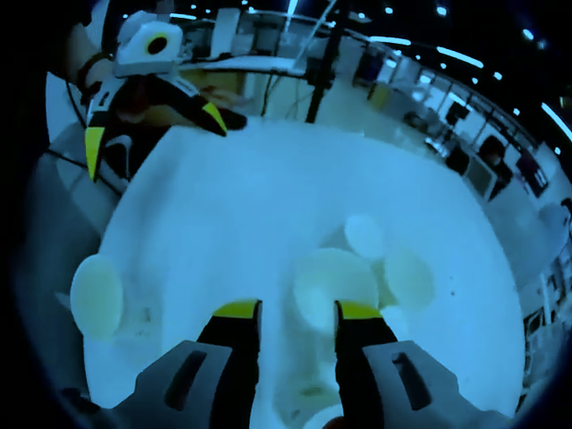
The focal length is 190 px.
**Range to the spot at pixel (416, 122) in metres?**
3.684 m

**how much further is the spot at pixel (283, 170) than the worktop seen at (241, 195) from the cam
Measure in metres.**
0.061 m

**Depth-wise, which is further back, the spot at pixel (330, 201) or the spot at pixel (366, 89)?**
the spot at pixel (366, 89)

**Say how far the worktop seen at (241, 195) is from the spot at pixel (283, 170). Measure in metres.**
0.102 m

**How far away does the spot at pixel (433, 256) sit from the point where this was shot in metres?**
0.296 m

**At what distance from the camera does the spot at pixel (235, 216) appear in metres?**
0.256 m

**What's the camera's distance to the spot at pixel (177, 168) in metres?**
0.289 m

